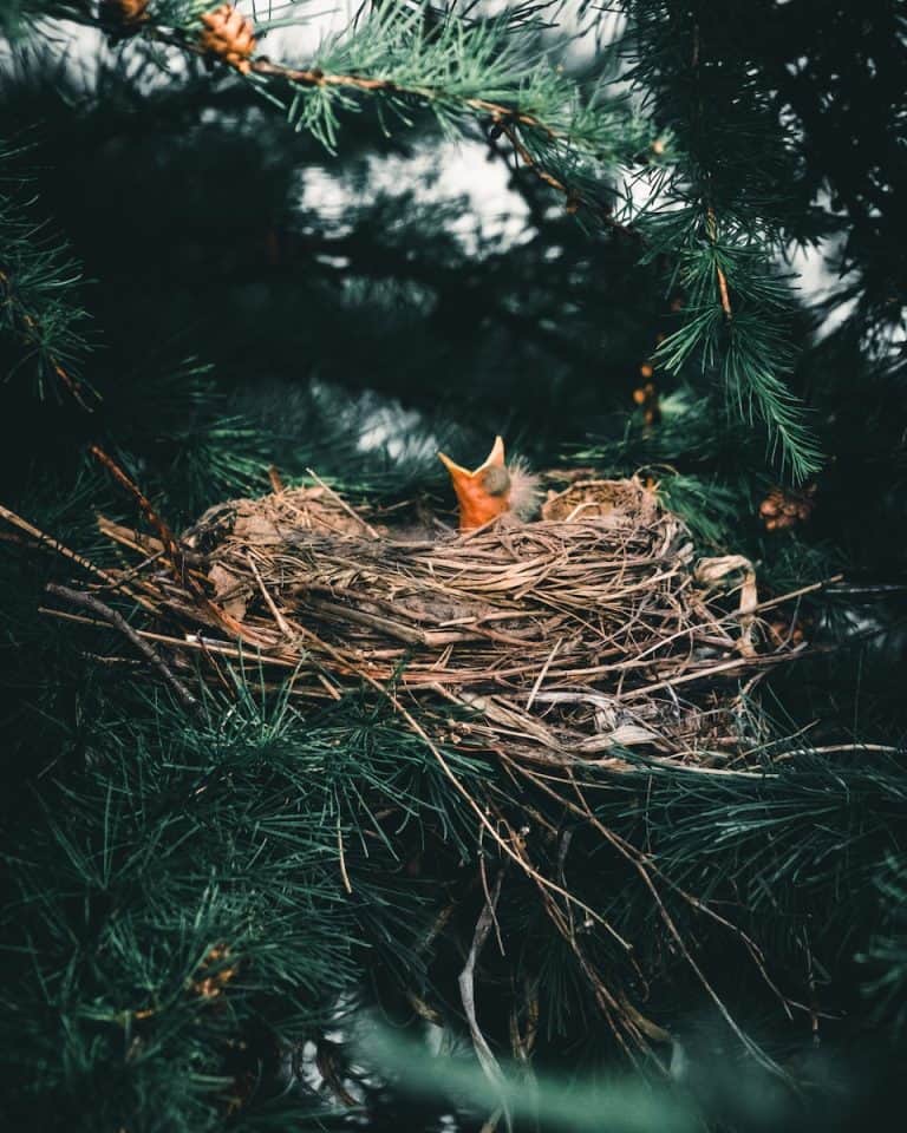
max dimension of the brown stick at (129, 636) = 2 inches
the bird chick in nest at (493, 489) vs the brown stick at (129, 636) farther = The bird chick in nest
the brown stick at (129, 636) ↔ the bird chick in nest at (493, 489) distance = 5 inches
